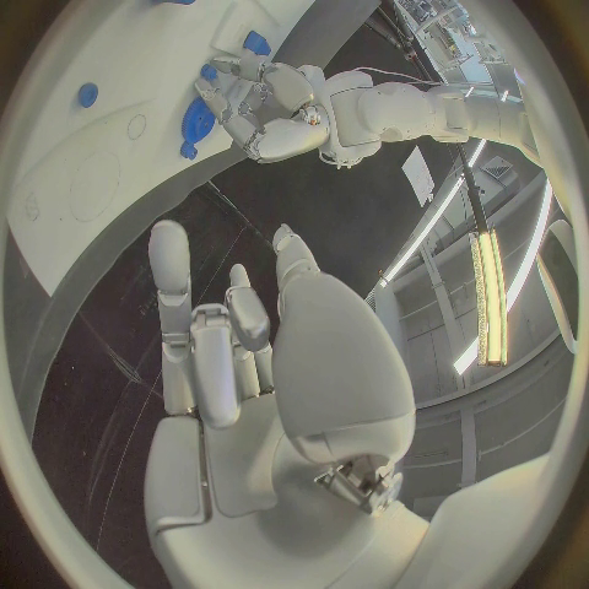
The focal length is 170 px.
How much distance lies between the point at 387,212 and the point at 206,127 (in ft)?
3.664

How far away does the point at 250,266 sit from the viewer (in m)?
0.891

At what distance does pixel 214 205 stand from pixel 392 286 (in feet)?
10.954

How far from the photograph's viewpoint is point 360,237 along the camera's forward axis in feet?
3.289

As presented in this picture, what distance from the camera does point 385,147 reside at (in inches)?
30.73

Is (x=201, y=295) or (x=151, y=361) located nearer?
(x=151, y=361)

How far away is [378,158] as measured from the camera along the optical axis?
32.00 inches

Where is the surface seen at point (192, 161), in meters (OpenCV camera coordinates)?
(-0.170, -0.187, 0.227)

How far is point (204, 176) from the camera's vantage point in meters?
0.304

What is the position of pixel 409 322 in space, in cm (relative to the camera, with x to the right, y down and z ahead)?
(225.9, 42.5, 260.9)

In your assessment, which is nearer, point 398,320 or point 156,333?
point 156,333

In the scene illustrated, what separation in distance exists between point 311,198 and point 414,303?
112.38 inches

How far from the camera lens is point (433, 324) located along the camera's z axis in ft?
7.021

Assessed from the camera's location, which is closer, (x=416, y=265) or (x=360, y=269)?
(x=360, y=269)

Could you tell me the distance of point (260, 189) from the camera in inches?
34.34

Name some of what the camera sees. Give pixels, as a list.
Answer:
- board (100, 149)

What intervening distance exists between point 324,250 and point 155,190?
95.0cm

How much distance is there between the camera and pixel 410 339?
8.100 ft
